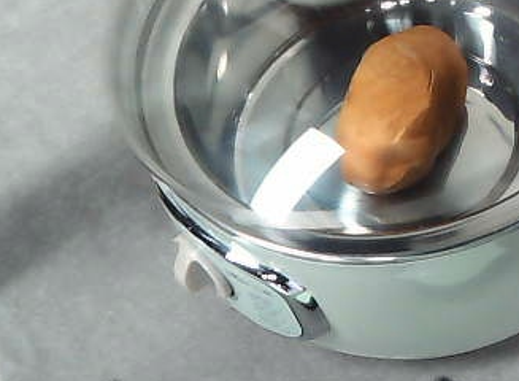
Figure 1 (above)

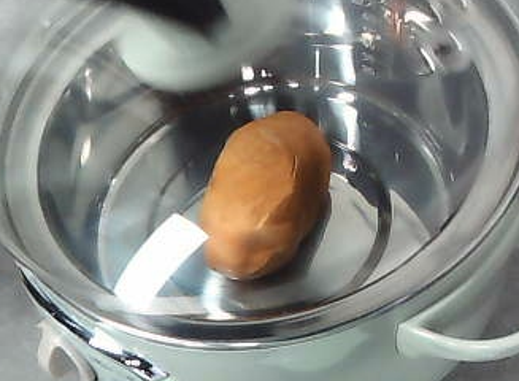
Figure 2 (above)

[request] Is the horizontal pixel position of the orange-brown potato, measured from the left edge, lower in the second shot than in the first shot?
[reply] yes
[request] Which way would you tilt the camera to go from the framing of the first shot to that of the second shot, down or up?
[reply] up
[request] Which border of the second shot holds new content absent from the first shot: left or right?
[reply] right
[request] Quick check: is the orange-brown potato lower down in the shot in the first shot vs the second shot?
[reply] no
